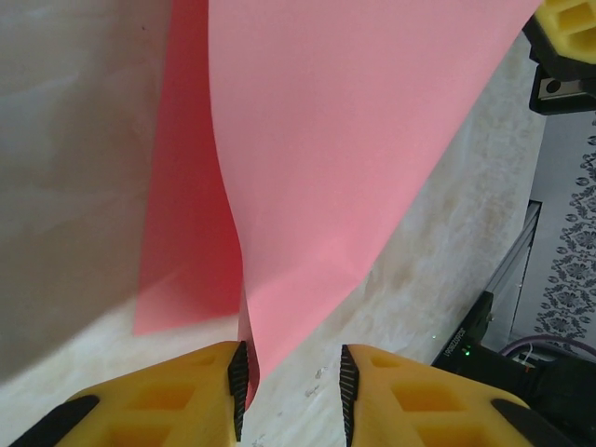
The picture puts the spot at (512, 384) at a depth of 13.4 in.
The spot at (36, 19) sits 2.8 in from the camera.
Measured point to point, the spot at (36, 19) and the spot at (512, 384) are 16.5 in apart.
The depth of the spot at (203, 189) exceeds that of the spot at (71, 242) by 0.9 in.
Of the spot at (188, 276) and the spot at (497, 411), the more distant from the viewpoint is the spot at (188, 276).
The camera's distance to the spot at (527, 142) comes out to 15.6 in.
